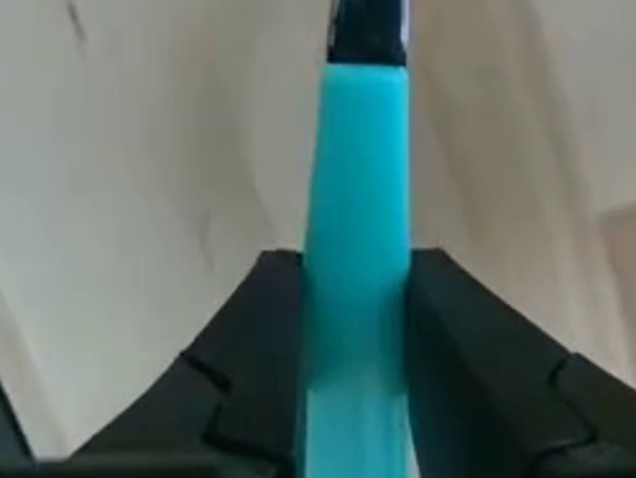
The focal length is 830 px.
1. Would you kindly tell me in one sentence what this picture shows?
It shows a close-up of a black gripper with a long teal item between its fingers, above a light wood-like surface.
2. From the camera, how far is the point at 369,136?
98 mm.
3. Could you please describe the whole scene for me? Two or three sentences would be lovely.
A long teal object with a dark, shiny part at its top end runs down the middle of the view, between the two black fingers of a gripper. Behind it is a pale, wood-like surface with soft brownish streaks. The picture is somewhat blurry.
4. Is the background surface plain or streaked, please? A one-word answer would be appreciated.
Streaked
